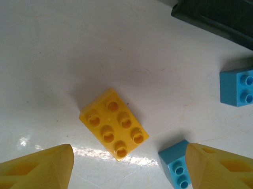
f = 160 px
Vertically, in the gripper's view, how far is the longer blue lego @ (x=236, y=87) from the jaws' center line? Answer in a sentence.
Nudge it 0.7 inches up.
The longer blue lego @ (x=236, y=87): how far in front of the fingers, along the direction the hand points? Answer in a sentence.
The longer blue lego @ (x=236, y=87) is 2.2 inches ahead.
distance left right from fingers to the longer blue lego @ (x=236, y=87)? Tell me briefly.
About 3.8 inches right, I think.
